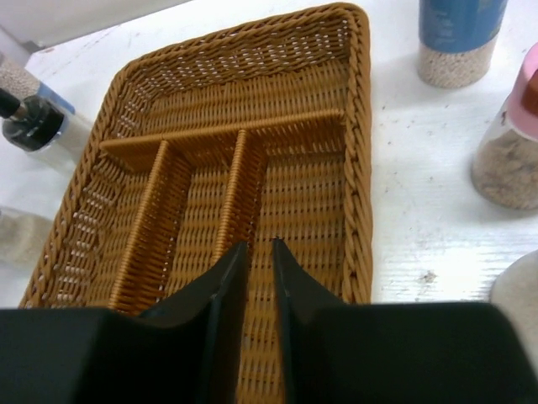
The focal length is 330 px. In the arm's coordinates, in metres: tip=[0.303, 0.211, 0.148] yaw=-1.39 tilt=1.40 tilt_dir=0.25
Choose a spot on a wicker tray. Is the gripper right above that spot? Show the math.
Wicker tray: at (230, 135)
Going straight down, the gripper lands at: (327, 304)
Offset right in the image: about -0.057 m
Offset up in the image: about 0.139 m
Image right, in the arm's axes = (cos(yaw), sin(yaw)) = (cos(-1.39), sin(-1.39)) = (0.180, -0.984)
Image up, in the arm's axes = (-sin(yaw), cos(yaw)) = (0.984, 0.180)
Move = offset right * image right + offset up * image up = -0.057 * (0.180, -0.984) + 0.139 * (0.984, 0.180) = (0.127, 0.081) m
Goal = tip + move = (0.303, 0.211) + (0.127, 0.081) = (0.430, 0.292) m
Length of the move = sqrt(0.127^2 + 0.081^2) = 0.151 m
Lined up (within 0.02 m)? 0.151 >= 0.02, so no
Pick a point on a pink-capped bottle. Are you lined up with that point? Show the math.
Pink-capped bottle: at (505, 164)
Going straight down, the gripper lands at: (327, 304)
Offset right in the image: about 0.131 m
Offset up in the image: about 0.065 m
Image right, in the arm's axes = (cos(yaw), sin(yaw)) = (cos(-1.39), sin(-1.39)) = (0.180, -0.984)
Image up, in the arm's axes = (-sin(yaw), cos(yaw)) = (0.984, 0.180)
Move = offset right * image right + offset up * image up = 0.131 * (0.180, -0.984) + 0.065 * (0.984, 0.180) = (0.088, -0.117) m
Goal = tip + move = (0.303, 0.211) + (0.088, -0.117) = (0.391, 0.094) m
Length of the move = sqrt(0.088^2 + (-0.117)^2) = 0.146 m
Lined up (within 0.02 m)? 0.146 >= 0.02, so no
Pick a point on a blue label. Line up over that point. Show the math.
Blue label: at (452, 25)
Going straight down, the gripper lands at: (327, 304)
Offset right in the image: about 0.127 m
Offset up in the image: about 0.172 m
Image right, in the arm's axes = (cos(yaw), sin(yaw)) = (cos(-1.39), sin(-1.39)) = (0.180, -0.984)
Image up, in the arm's axes = (-sin(yaw), cos(yaw)) = (0.984, 0.180)
Move = offset right * image right + offset up * image up = 0.127 * (0.180, -0.984) + 0.172 * (0.984, 0.180) = (0.192, -0.094) m
Goal = tip + move = (0.303, 0.211) + (0.192, -0.094) = (0.495, 0.117) m
Length of the move = sqrt(0.192^2 + (-0.094)^2) = 0.214 m
Lined up to begin with (within 0.02 m)? 0.214 >= 0.02, so no
